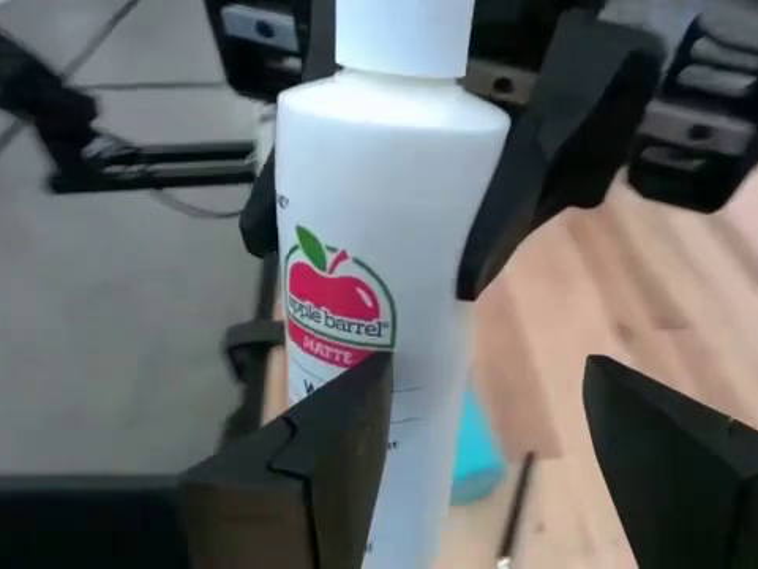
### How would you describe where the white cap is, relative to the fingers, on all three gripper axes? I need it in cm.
Left 1.8 centimetres, up 6.6 centimetres, forward 0.8 centimetres.

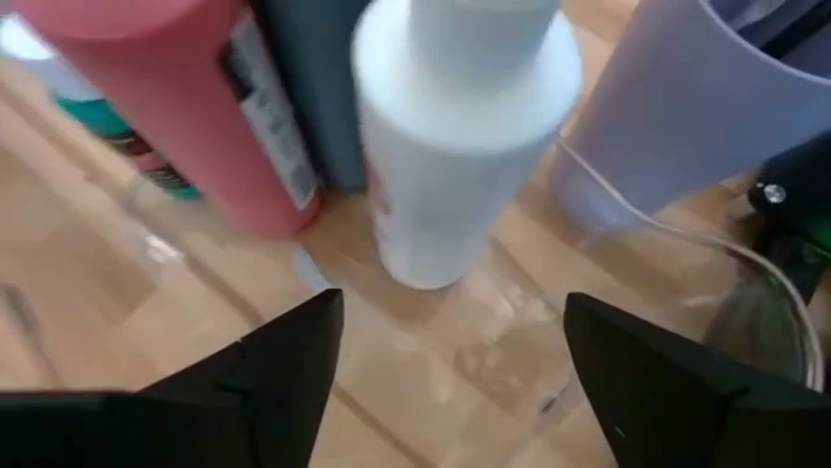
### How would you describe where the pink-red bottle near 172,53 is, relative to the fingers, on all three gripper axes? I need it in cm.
Left 6.6 centimetres, up 6.1 centimetres, forward 0.7 centimetres.

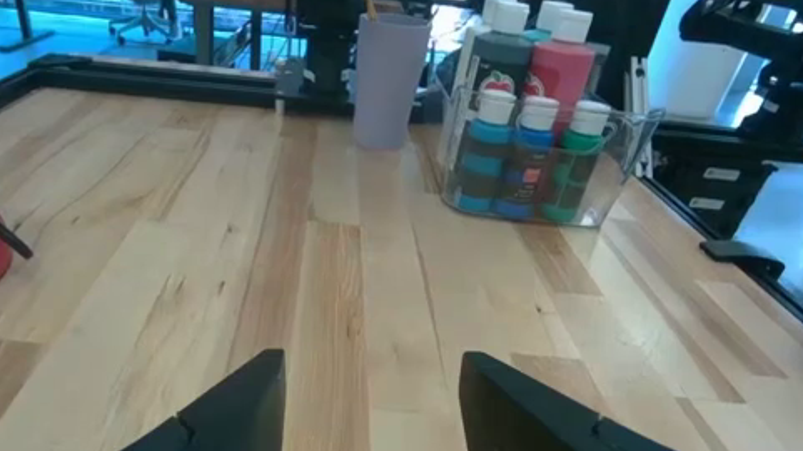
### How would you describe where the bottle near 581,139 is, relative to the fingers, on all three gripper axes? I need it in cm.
Right 20.1 centimetres, up 1.1 centimetres, forward 35.9 centimetres.

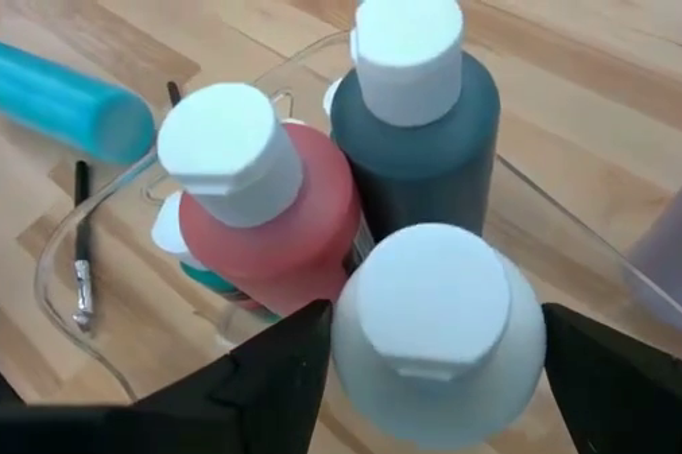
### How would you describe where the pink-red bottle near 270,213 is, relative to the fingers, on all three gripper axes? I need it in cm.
Left 4.1 centimetres, up 2.5 centimetres, forward 0.8 centimetres.

